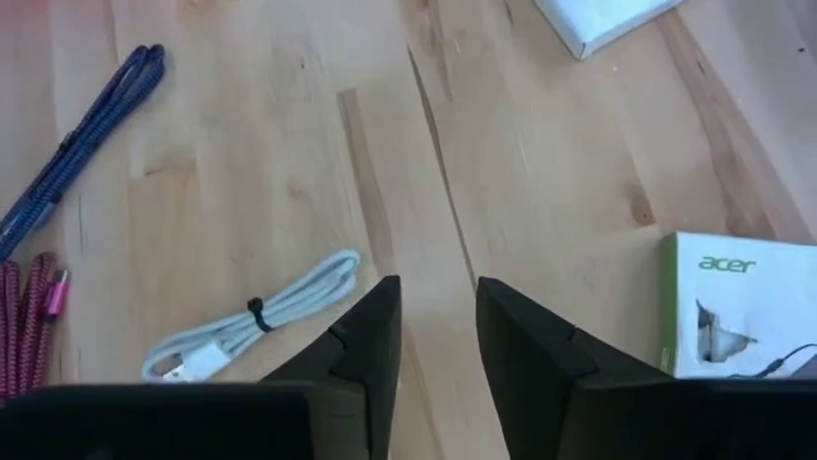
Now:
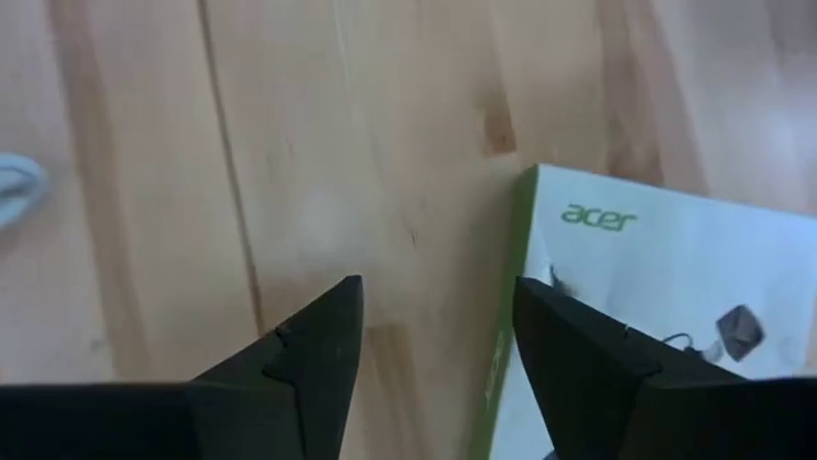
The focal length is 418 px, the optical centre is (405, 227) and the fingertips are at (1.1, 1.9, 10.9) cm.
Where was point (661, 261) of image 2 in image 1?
[784, 293]
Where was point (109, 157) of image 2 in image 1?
[391, 248]
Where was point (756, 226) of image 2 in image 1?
out of view
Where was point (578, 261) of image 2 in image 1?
[717, 296]
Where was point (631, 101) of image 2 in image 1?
[738, 182]
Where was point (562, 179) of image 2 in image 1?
[695, 239]
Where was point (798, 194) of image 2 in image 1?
out of view
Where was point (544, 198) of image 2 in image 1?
[684, 253]
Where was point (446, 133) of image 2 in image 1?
[603, 215]
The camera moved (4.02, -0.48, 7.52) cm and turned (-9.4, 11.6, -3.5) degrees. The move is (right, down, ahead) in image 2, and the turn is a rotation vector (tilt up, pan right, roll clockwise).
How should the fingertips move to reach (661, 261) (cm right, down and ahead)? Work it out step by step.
Match in image 1: (784, 293)
Lens distortion: small
With the camera's turn undone = (784, 293) rotated by (9.4, -11.6, 3.5) degrees = (646, 237)
Disparity in y = 237 − 261 = -24 px
Pixels from centre = 237 − 227 = 10 px
Depth = (focal length × move down − pixels from centre × move ahead) ÷ disparity = (418 × (-0.48) − 10 × 7.52) ÷ (-24) = (-200.64 − 75.2) ÷ (-24) = -275.84 ÷ (-24) = 11.5 cm
Right of the camera = (x − centre x) × depth ÷ focal length = (661 − 405) × 11.5 ÷ 418 = 7.0 cm
Down from the camera = (y − centre y) × depth ÷ focal length = (261 − 227) × 11.5 ÷ 418 = 0.9 cm
From the fingertips = (right, down, depth) − fingertips = (7.0, 0.9, 11.5) − (1.1, 1.9, 10.9) = (5.9, -1.0, 0.6) cm
Between the fingers? no
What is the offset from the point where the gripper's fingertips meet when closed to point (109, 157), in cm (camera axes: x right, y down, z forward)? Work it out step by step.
Match in image 1: (391, 248)
Lens distortion: small
With the camera's turn undone = (391, 248) rotated by (9.4, -11.6, 3.5) degrees = (305, 175)
Disparity in x = 305 − 109 = 196 px
Pixels from centre = 305 − 405 = -100 px
Depth = (focal length × move right − pixels from centre × move ahead) ÷ disparity = (418 × 4.02 − (-100) × 7.52) ÷ 196 = (1680.36 − (-752)) ÷ 196 = 2432.36 ÷ 196 = 12.4 cm
Right of the camera = (x − centre x) × depth ÷ focal length = (109 − 405) × 12.4 ÷ 418 = -8.8 cm
Down from the camera = (y − centre y) × depth ÷ focal length = (157 − 227) × 12.4 ÷ 418 = -2.1 cm
From the fingertips = (right, down, depth) − fingertips = (-8.8, -2.1, 12.4) − (1.1, 1.9, 10.9) = (-9.9, -4.0, 1.5) cm
Between the fingers? no
